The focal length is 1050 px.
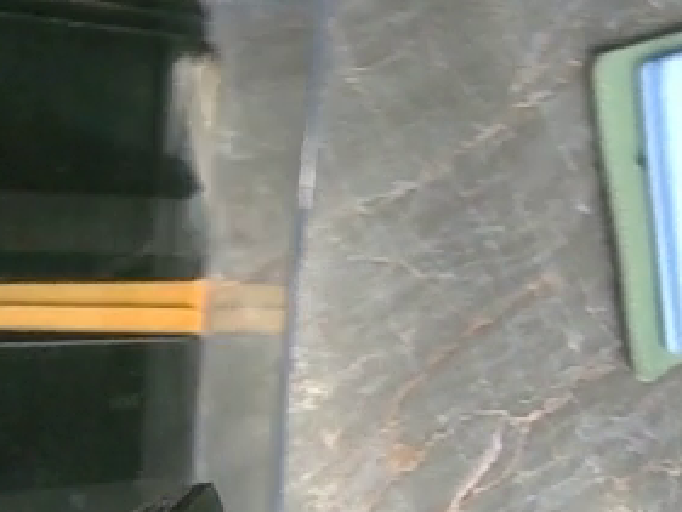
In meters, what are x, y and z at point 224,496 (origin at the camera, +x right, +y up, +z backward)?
(-0.030, -0.064, -0.284)

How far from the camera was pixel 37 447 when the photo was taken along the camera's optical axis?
25.1 centimetres

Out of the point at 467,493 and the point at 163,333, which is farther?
the point at 467,493

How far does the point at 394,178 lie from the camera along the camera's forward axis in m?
0.284

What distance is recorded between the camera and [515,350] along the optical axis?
12.22 inches

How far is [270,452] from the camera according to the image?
286 millimetres

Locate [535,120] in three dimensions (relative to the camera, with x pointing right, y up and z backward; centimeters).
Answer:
(5.5, 3.8, -29.7)

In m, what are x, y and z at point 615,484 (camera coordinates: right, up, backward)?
(0.091, -0.076, -0.338)

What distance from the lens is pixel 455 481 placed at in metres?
0.312

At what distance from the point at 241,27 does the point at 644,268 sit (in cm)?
14.0

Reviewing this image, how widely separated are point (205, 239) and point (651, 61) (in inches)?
5.44

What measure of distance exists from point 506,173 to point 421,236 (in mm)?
31

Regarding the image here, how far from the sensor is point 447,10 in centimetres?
28.0

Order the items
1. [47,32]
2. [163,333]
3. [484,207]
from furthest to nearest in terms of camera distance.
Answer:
[484,207] > [163,333] > [47,32]

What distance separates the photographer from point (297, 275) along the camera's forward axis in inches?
10.97

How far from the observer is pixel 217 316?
273 mm

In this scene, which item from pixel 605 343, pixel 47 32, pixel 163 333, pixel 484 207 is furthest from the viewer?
pixel 605 343

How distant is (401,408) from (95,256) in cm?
9.7

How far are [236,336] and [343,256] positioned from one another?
0.035 meters

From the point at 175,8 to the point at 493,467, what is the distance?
0.519ft

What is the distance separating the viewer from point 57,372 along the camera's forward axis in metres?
0.250

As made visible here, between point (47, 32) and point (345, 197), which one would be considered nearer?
point (47, 32)
